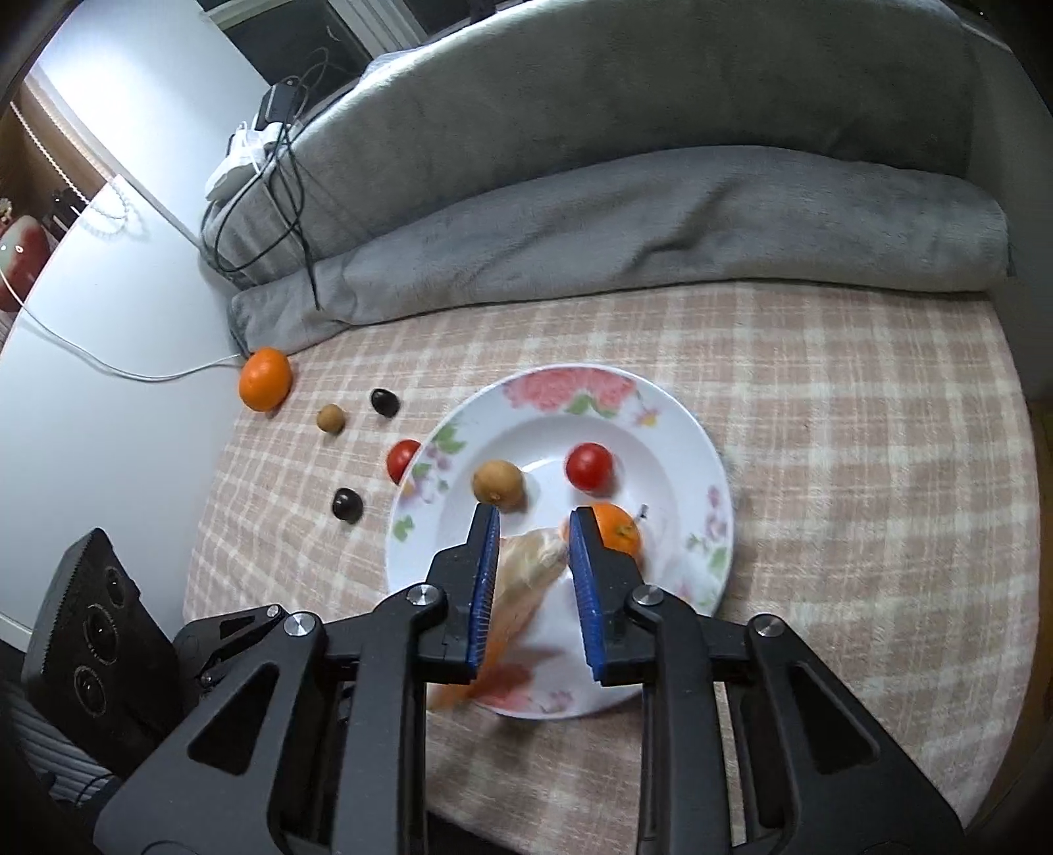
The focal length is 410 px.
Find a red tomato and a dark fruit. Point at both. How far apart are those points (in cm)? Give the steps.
Red tomato: pixel (590, 464), depth ≈ 19.2 cm
Dark fruit: pixel (349, 509), depth ≈ 26.9 cm
Offset in the image plane ≈ 16.6 cm
Depth offset = 26.9 - 19.2 = 7.7 cm
Total distance = √(offset in the image plane² + depth offset²) = √(16.6² + 7.7²) = 18.3 cm
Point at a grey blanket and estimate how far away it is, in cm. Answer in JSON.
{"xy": [715, 212], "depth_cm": 20.5}
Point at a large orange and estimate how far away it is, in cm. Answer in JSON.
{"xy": [264, 384], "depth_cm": 38.2}
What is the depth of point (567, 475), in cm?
20.1
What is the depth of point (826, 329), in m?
0.189
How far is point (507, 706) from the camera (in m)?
0.142
